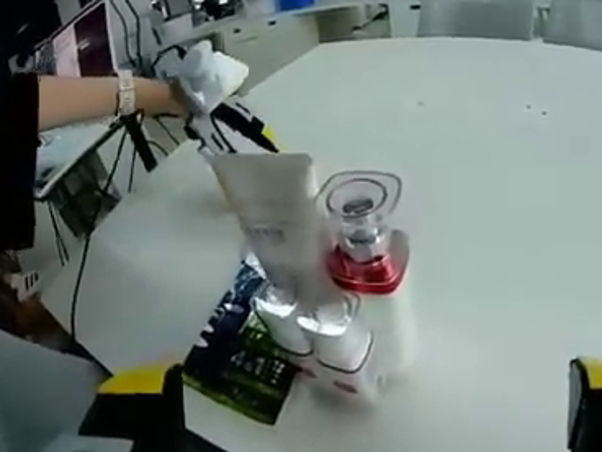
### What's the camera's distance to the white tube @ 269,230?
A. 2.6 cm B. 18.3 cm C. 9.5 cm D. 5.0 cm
B

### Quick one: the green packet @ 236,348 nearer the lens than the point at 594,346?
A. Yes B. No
B

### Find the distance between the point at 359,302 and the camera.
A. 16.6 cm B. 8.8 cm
A

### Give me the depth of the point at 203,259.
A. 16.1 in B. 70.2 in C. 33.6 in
A

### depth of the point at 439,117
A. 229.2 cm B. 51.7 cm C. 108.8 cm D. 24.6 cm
B

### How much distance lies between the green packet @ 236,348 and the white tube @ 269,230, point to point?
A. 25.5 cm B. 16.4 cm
B

